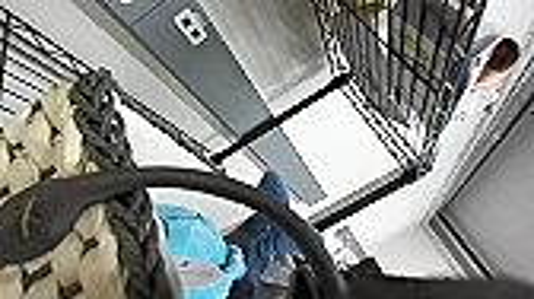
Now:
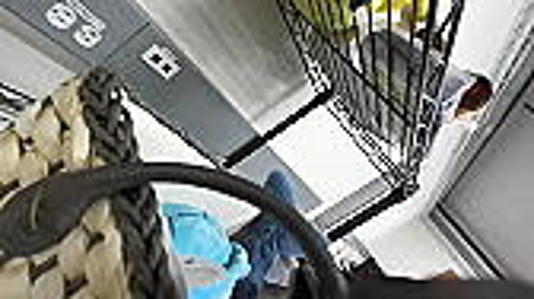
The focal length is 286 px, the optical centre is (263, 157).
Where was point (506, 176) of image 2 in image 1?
[510, 186]
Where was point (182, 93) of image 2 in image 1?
[206, 62]
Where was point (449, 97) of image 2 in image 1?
[479, 52]
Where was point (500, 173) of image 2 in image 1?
[504, 182]
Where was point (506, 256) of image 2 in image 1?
[505, 267]
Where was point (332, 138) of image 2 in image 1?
[344, 125]
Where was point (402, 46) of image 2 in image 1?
[436, 4]
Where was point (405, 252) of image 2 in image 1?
[403, 258]
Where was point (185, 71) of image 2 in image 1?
[211, 40]
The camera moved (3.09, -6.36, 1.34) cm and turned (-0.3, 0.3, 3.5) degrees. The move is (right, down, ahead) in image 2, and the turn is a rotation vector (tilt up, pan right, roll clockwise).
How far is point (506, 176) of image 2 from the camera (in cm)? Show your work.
In image 1: (510, 186)
Lens distortion: small
Without the rotation = (510, 186) rotated by (0.3, -0.3, -3.5) degrees = (509, 169)
Shift in y = 169 - 176 = -7 px, too small to triangulate
Depth ≈ 245.6 cm
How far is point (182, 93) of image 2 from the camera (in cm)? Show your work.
In image 1: (206, 62)
Lens distortion: small
Without the rotation = (206, 62) rotated by (0.3, -0.3, -3.5) degrees = (199, 64)
Shift in y = 64 - 93 = -29 px
Pixels from centre = 64 - 157 = -93 px
Depth = (focal length * move down - pixels from centre * move ahead) / shift = (286 * (-6.36) - (-93) * 1.34) / (-29) = (-1818.96 - (-124.62)) / (-29) = -1694.34 / (-29) = 58.4 cm
